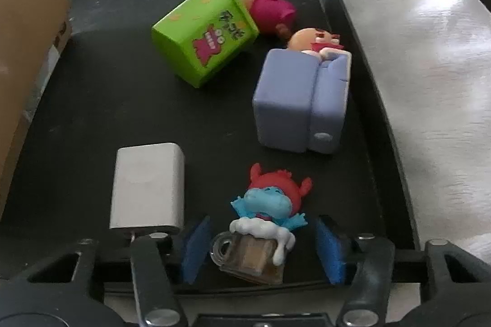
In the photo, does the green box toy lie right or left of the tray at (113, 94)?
right
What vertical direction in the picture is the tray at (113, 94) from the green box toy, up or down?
down
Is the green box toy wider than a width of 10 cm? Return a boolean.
false
